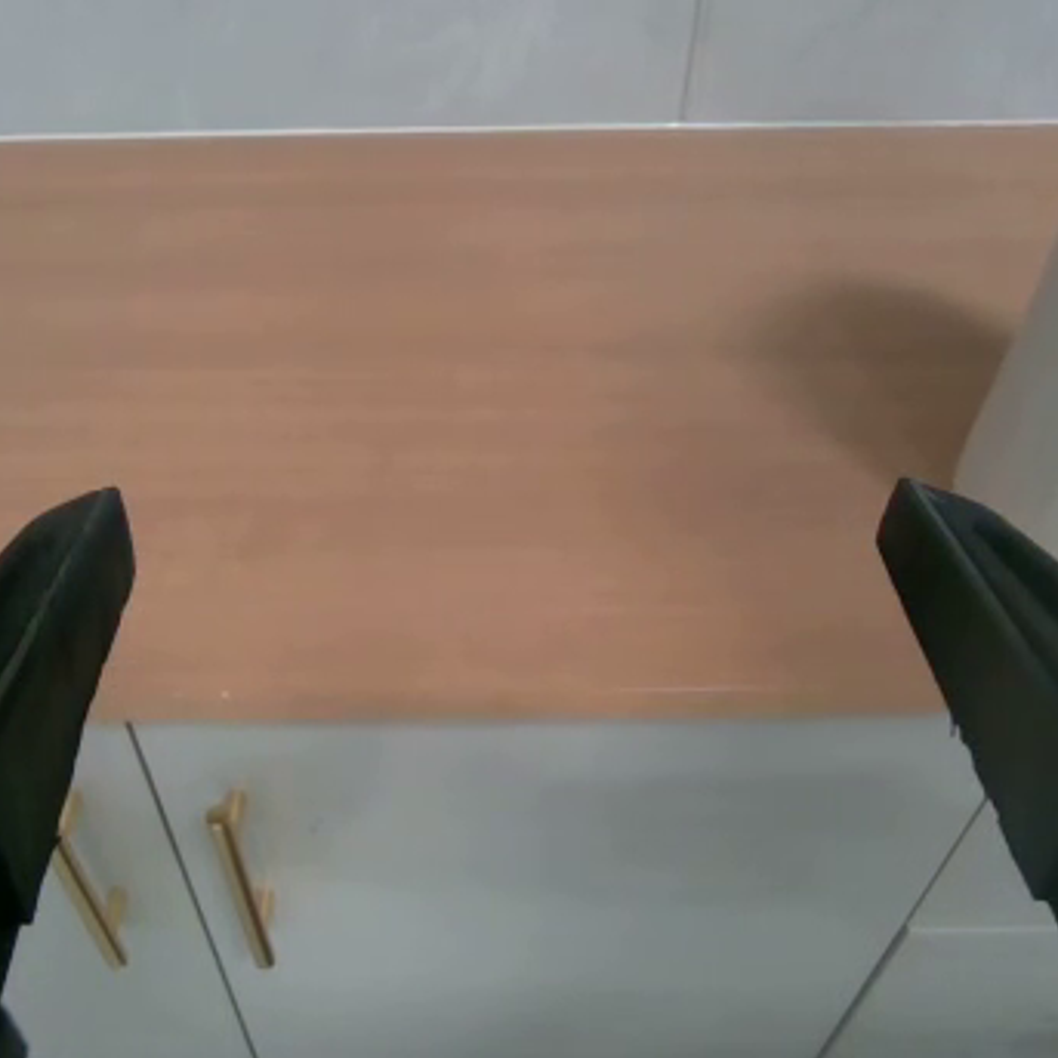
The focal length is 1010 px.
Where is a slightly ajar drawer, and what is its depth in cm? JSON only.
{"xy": [596, 902], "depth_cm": 56.1}
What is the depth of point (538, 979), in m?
0.644
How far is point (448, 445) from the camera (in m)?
0.531
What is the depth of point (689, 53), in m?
0.823
